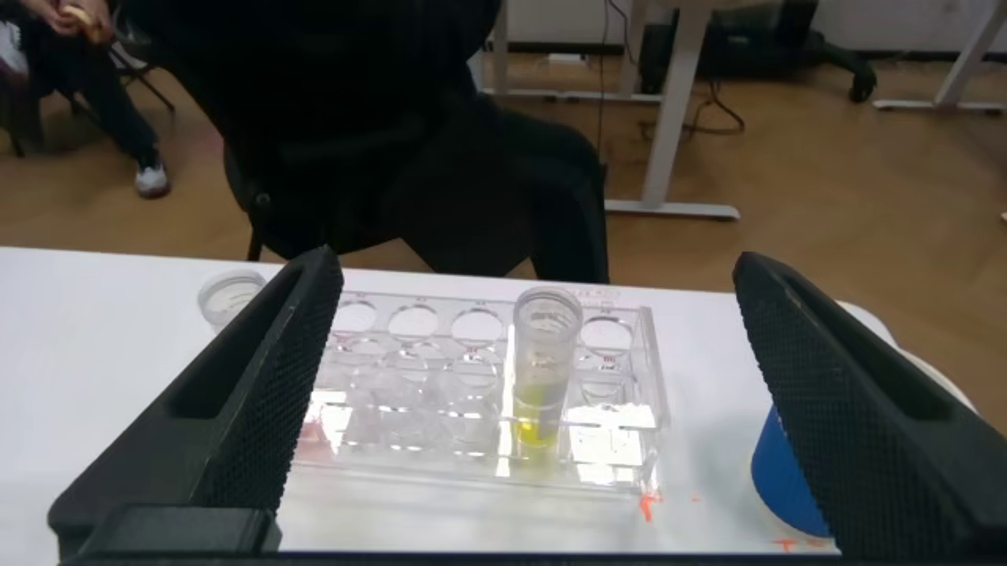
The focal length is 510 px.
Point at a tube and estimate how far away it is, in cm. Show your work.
Location: (542, 378)
Endpoints: (516, 373), (572, 374)
Span in pixels = sqrt((572 - 516)^2 + (374 - 373)^2) = 56 px
Physical span: about 2.7 cm
Distance from the camera = focal length * physical span / span in pixels = 510 * 2.7 / 56 = 24.6 cm
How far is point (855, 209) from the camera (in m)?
1.73
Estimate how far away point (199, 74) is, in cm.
67.2
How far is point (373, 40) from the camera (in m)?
0.66
